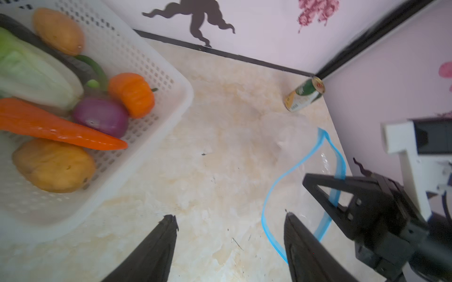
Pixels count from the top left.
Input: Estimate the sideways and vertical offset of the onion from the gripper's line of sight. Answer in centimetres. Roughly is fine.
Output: 19 cm to the left, 1 cm up
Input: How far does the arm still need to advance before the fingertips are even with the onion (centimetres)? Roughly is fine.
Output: 17 cm
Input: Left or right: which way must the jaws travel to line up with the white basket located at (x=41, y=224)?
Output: left
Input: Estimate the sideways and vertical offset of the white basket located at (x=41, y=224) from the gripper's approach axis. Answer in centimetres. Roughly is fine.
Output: 19 cm to the left, 6 cm down
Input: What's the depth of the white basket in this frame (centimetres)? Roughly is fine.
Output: 16 cm
